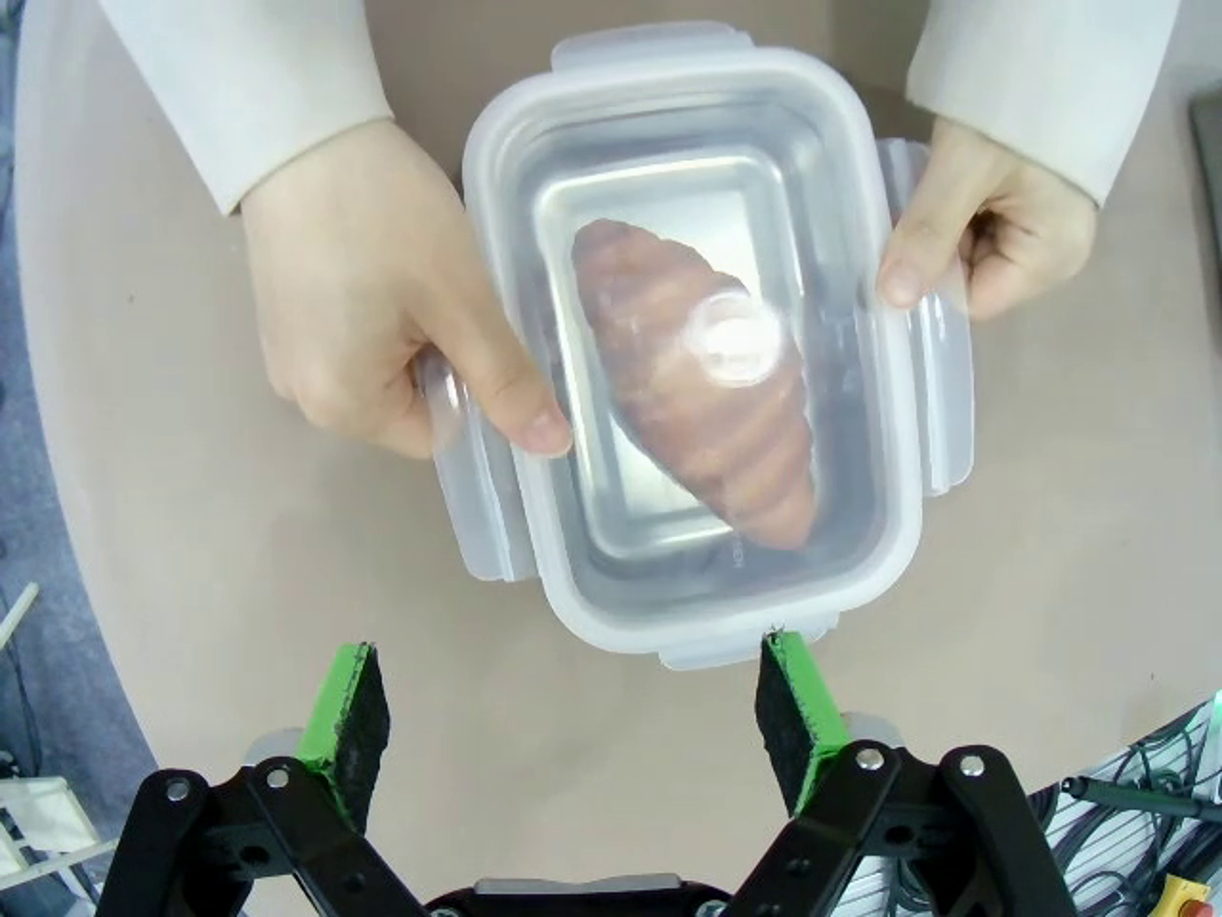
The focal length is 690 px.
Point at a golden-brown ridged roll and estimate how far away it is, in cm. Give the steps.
Location: (701, 363)
Edge pixels: (658, 238), (765, 544)
Size in pixels = sqrt((765 - 658)^2 + (544 - 238)^2) = 324 px
Real size ≈ 12.4 cm
Distance = focal length * real size / size in pixels = 690 * 12.4 / 324 = 26.4 cm
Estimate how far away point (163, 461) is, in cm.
27.9
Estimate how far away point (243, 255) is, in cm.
26.4
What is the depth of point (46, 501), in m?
1.18
